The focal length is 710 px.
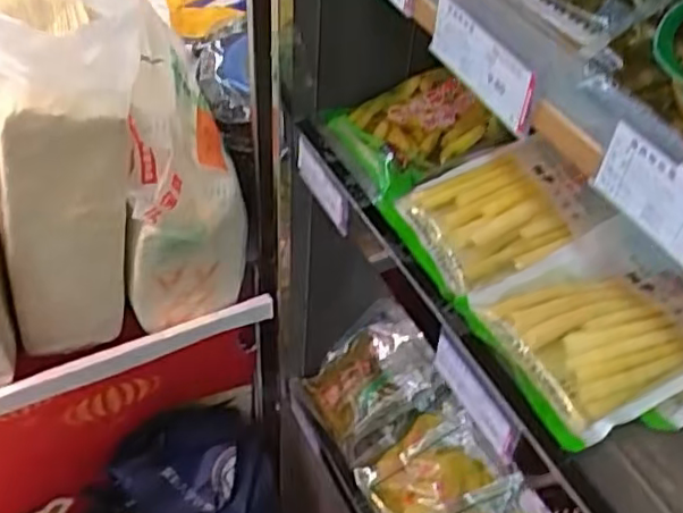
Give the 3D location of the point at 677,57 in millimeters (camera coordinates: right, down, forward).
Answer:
(170, -101, 360)

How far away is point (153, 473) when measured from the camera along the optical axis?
1016mm

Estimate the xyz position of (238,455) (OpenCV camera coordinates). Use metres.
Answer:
(-0.153, 0.297, 1.061)

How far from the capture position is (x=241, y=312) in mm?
906

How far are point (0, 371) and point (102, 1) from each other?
1.357ft

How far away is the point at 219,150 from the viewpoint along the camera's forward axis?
87.8 cm

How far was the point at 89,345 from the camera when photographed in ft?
2.802

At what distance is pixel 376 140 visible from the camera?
669 millimetres

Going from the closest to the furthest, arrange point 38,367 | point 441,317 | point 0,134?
point 441,317 < point 0,134 < point 38,367

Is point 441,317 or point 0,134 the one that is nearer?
point 441,317

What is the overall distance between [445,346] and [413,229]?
11.8 cm

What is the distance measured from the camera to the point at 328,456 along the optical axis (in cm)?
100.5

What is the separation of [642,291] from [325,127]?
345 millimetres

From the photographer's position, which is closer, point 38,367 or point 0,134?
point 0,134

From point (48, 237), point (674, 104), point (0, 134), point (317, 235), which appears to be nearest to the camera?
point (674, 104)

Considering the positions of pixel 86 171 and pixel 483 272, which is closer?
pixel 483 272

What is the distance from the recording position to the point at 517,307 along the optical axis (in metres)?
0.561

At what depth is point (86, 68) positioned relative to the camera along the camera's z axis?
23.91 inches

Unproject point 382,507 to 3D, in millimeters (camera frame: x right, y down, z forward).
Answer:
(54, 325, 921)

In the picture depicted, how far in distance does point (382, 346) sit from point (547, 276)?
18.13 inches

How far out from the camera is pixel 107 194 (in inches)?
28.55

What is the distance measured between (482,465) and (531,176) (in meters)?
0.467

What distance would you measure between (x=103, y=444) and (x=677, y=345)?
0.772m
